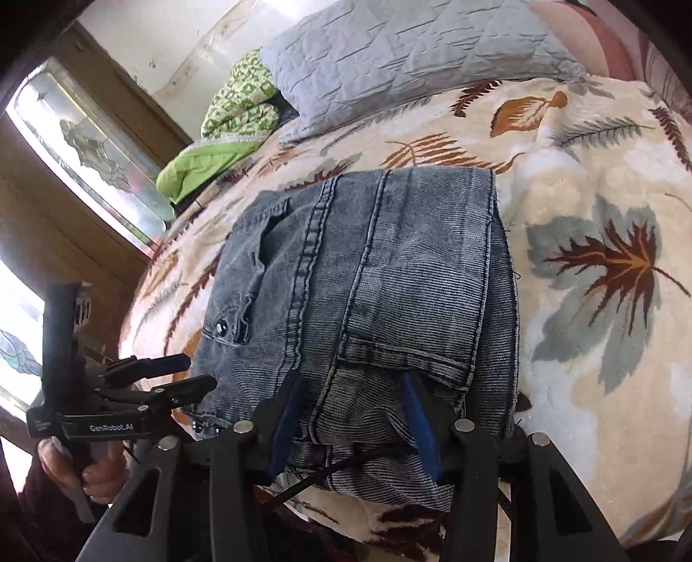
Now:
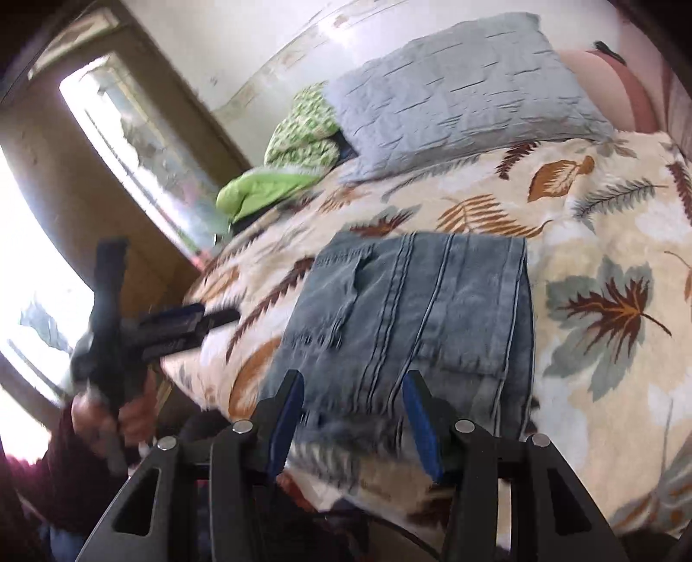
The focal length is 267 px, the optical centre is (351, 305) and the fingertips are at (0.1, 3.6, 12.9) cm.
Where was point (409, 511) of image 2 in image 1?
[363, 538]
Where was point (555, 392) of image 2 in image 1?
[551, 383]
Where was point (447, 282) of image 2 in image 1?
[382, 234]
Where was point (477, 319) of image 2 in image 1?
[430, 284]
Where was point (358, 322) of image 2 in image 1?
[266, 302]
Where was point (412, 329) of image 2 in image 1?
[335, 308]
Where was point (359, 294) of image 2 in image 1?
[268, 264]
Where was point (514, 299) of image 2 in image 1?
[484, 251]
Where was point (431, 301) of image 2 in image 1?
[361, 264]
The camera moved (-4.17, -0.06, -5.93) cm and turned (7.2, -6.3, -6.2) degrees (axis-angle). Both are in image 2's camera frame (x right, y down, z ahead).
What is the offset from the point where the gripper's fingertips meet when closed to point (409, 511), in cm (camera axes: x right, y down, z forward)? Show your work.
In image 1: (363, 538)
Lens distortion: too large to triangulate
Estimated depth ≈ 15.8 cm
Right of the camera ≈ 4.6 cm
Down from the camera ≈ 16.1 cm
Offset = (right, down, depth) - fingertips = (4.6, 16.1, 15.8) - (0.1, 3.6, 12.9) = (4.5, 12.5, 2.9) cm
Would closing now pinch that exact spot? no
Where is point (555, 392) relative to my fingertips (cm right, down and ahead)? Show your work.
In image 1: (551, 383)
Lens distortion: noticeable, but triangulation still works here
Corrected for the turn = (551, 383) rotated by (-7.2, 6.3, 6.2) degrees = (601, 458)
Disparity in y = 458 - 392 = 66 px
Pixels from centre = 458 - 305 = 153 px
Depth = (focal length · move down - pixels from centre · move ahead) / disparity = (267 · (-0.06) - 153 · (-5.93)) / 66 = (-16.02 - (-907.29)) / 66 = 891.27 / 66 = 13.5 cm
Right of the camera ≈ 13.9 cm
Down from the camera ≈ 6.0 cm
Offset = (right, down, depth) - fingertips = (13.9, 6.0, 13.5) - (0.1, 3.6, 12.9) = (13.8, 2.4, 0.6) cm
Would closing now pinch that exact spot? no
